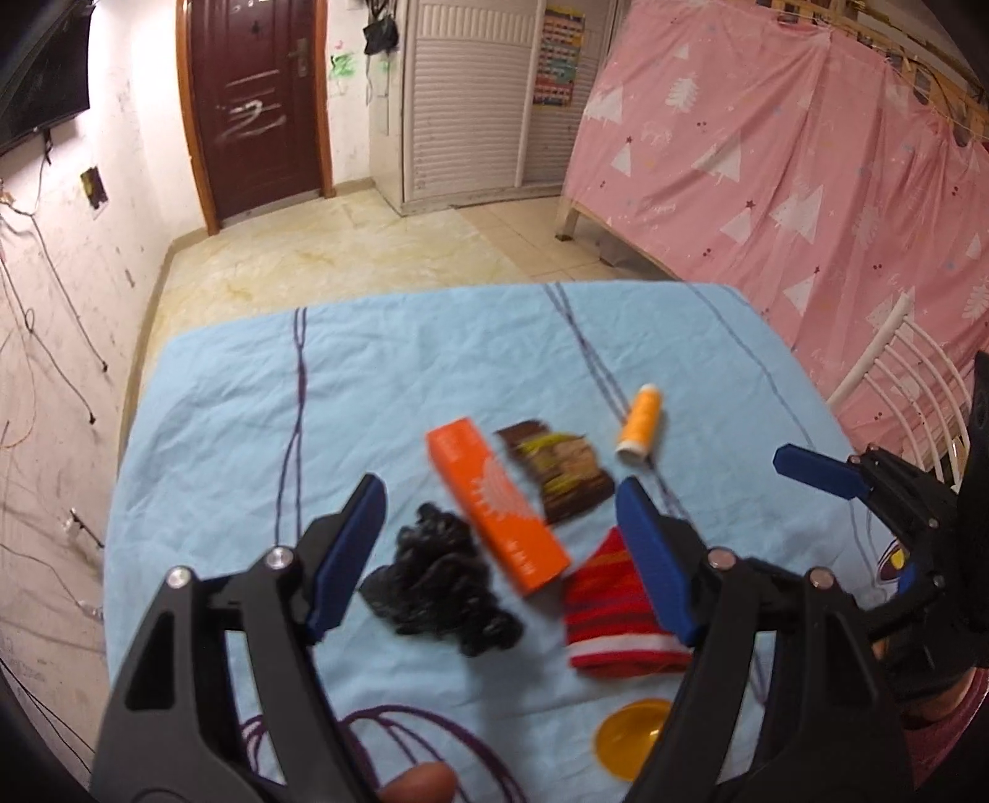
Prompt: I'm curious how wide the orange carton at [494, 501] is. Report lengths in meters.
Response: 0.03 meters

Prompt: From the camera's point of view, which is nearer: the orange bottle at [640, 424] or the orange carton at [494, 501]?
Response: the orange carton

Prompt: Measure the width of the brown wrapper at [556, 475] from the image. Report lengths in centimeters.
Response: 4 centimeters

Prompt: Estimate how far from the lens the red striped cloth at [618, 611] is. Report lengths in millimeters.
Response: 137 millimeters

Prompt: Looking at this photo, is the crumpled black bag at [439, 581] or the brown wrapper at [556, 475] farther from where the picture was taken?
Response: the brown wrapper

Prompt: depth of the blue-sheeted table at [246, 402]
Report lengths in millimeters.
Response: 207 millimeters

